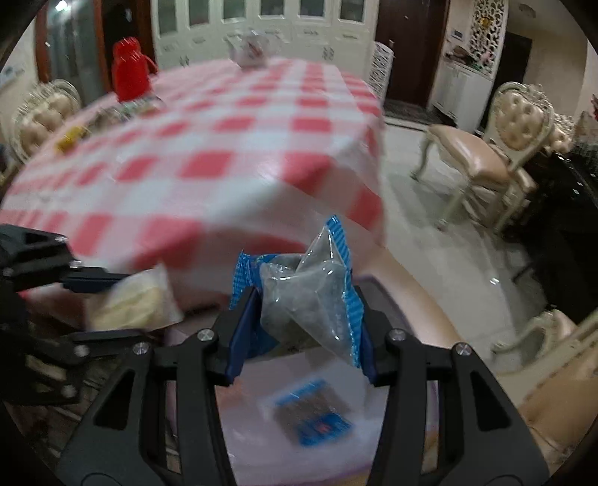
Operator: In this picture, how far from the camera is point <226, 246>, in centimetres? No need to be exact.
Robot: 19 centimetres
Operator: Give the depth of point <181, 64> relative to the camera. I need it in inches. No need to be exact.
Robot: 69 inches
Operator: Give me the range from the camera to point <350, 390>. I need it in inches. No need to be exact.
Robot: 11 inches
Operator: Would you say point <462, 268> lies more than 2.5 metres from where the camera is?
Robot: no
